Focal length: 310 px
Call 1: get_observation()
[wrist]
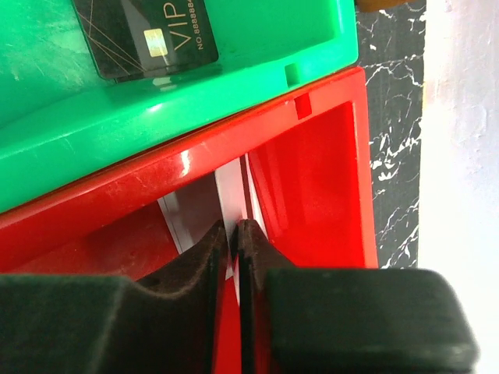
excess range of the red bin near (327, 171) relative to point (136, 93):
5 cm
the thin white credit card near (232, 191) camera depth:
14 cm
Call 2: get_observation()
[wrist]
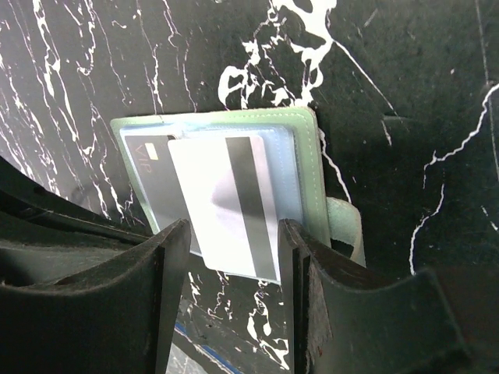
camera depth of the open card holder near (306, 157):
13 cm
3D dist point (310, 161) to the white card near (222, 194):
5 cm
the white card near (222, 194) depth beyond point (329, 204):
3 cm
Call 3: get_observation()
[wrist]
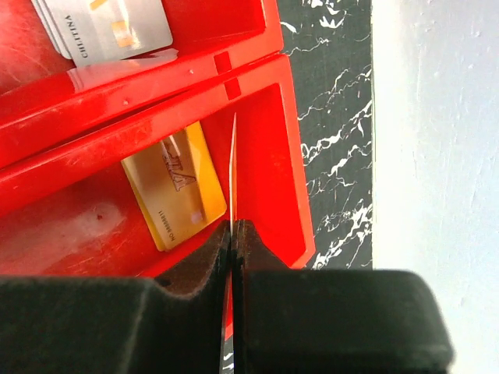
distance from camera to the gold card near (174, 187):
19 cm
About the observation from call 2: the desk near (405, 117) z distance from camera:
10 cm
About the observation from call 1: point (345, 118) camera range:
12 cm
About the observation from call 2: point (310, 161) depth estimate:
13 cm
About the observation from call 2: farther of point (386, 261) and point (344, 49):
point (386, 261)
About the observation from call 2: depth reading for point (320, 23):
11 cm
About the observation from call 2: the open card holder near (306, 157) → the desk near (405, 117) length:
4 cm
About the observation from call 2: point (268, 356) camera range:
24 cm
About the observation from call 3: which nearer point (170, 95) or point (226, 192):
point (170, 95)
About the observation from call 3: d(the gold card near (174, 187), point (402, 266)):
40 cm
